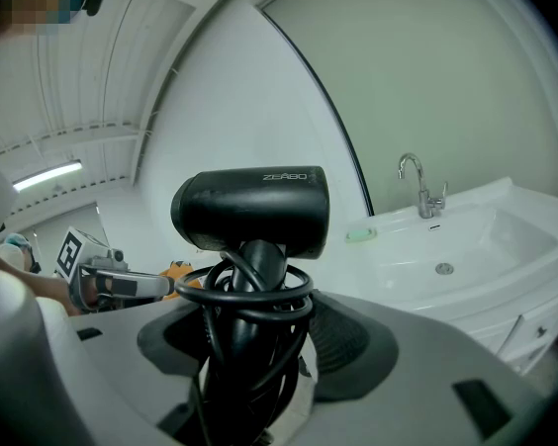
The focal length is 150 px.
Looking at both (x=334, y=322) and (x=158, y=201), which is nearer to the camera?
(x=334, y=322)

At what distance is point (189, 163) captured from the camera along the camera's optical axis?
1.188m

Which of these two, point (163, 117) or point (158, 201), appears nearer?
point (163, 117)

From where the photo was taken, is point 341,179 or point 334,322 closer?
point 334,322

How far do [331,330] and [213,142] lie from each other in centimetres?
121.0

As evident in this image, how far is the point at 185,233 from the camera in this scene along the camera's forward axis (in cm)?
10.9

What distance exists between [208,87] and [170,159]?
0.953m

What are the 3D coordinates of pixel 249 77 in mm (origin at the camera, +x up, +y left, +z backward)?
(853, 156, -643)

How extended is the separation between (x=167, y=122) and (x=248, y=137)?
1.269m

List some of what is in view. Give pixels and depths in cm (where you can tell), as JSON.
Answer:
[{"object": "white sink counter", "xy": [529, 239]}, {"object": "chrome tap", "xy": [424, 204]}, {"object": "black hair dryer", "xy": [249, 211], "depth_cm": 10.0}]

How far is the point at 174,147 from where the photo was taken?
1.250m

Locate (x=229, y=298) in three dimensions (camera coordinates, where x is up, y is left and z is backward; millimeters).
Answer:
(-39, 25, -70)

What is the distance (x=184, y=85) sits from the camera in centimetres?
89.9

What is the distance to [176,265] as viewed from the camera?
6.893ft

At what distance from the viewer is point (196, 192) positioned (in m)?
0.104

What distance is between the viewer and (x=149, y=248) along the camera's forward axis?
2.486 m

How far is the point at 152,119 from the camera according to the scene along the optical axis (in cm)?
133.2

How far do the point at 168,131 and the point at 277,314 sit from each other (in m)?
1.972
